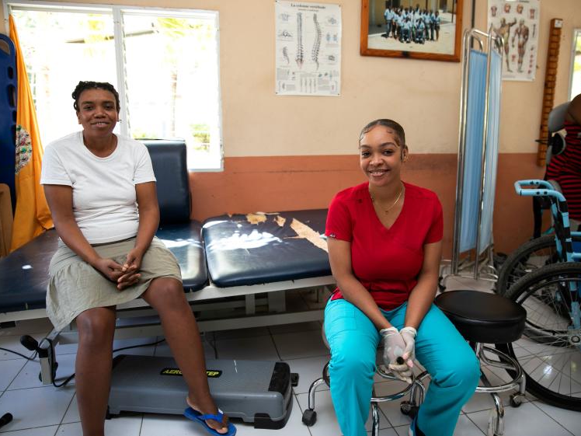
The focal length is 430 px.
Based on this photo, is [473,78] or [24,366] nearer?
[24,366]

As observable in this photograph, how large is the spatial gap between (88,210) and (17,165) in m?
1.44

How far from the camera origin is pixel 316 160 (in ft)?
11.3

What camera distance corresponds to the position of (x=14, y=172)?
289 centimetres

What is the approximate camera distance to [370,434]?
1.71 metres

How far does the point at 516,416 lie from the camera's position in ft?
5.71

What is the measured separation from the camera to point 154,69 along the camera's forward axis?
3.14 m

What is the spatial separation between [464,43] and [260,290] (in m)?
2.18

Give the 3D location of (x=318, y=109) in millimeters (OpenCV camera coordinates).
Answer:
(225, -851, 3366)

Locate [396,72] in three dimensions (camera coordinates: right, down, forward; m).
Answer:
(0.87, -1.18, 3.47)

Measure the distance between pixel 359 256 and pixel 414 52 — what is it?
253cm

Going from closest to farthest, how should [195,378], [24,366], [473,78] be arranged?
[195,378]
[24,366]
[473,78]

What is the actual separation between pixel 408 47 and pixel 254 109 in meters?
1.36

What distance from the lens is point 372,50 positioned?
11.0ft

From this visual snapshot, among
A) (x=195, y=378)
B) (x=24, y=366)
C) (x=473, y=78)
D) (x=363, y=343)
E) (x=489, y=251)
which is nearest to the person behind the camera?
(x=363, y=343)

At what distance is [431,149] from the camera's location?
3.67m

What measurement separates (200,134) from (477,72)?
204 centimetres

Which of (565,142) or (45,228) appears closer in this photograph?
(565,142)

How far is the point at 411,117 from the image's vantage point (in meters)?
3.58

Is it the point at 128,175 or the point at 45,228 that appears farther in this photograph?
the point at 45,228

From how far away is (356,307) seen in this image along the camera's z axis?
1.54 metres

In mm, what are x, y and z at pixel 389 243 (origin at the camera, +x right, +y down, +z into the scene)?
(356, 92, 1527)

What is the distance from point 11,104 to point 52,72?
14.1 inches
